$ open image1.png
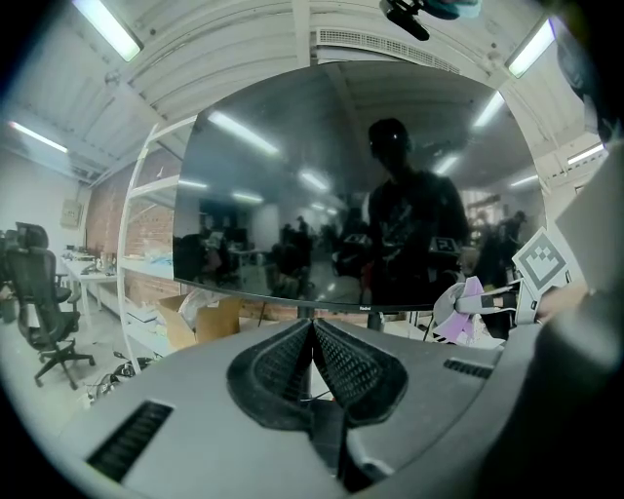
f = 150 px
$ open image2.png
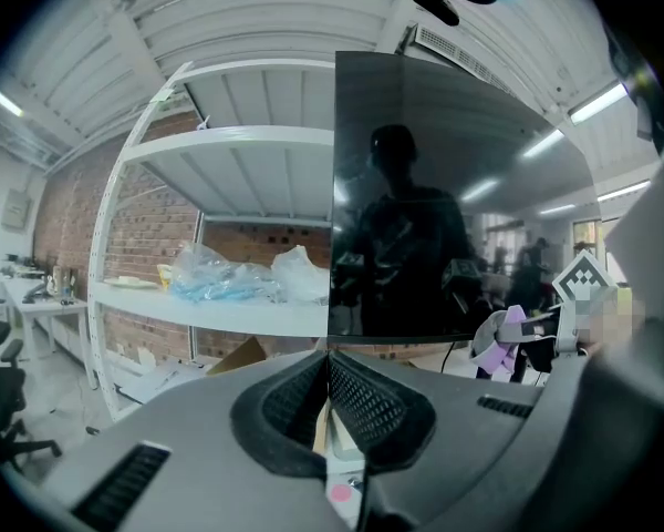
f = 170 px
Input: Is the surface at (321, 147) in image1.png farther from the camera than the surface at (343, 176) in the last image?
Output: yes
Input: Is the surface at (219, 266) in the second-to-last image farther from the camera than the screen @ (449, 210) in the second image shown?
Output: yes
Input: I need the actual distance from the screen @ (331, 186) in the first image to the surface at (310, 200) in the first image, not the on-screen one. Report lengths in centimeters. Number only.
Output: 5.4
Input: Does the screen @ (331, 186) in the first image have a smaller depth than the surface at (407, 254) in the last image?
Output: no
